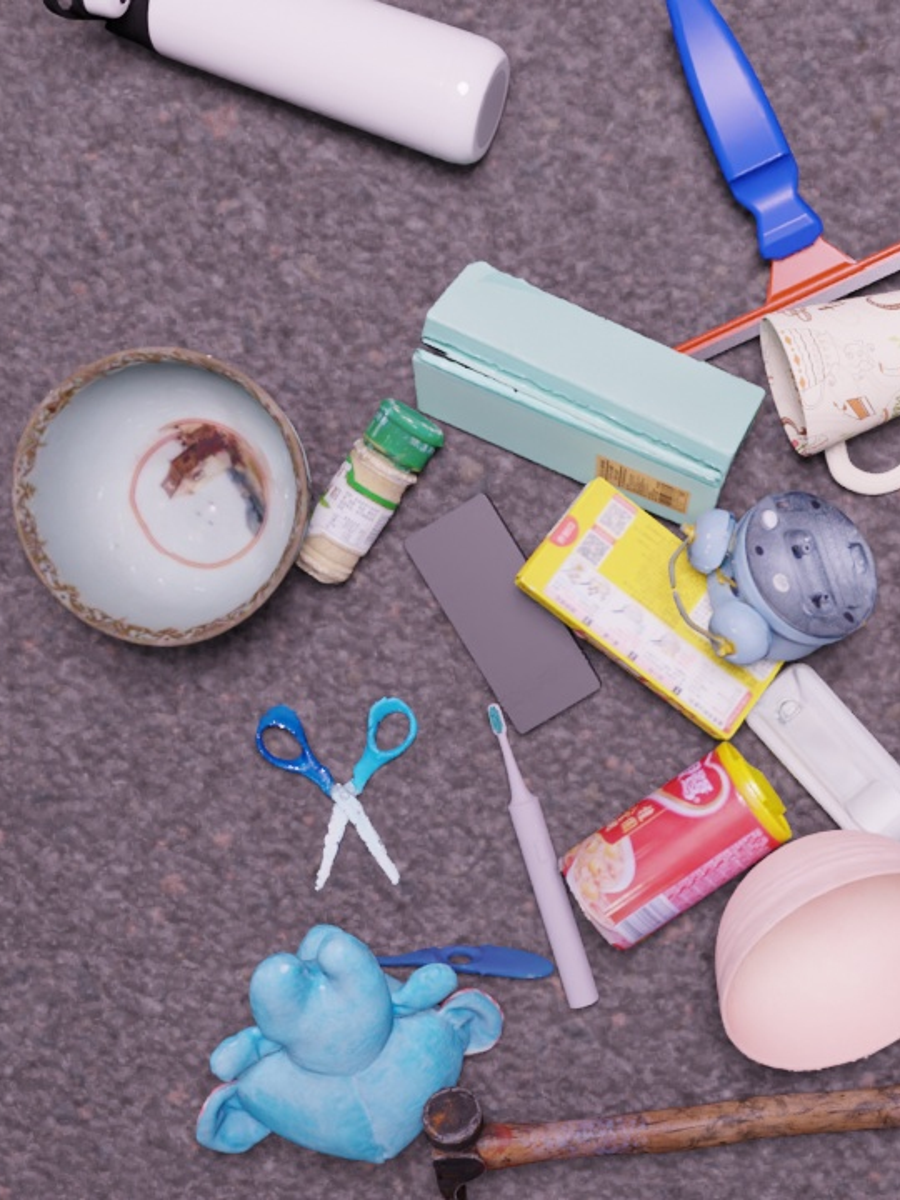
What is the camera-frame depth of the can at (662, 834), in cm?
87.9
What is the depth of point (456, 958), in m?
0.908
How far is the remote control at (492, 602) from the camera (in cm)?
89.7
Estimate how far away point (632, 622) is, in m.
0.857
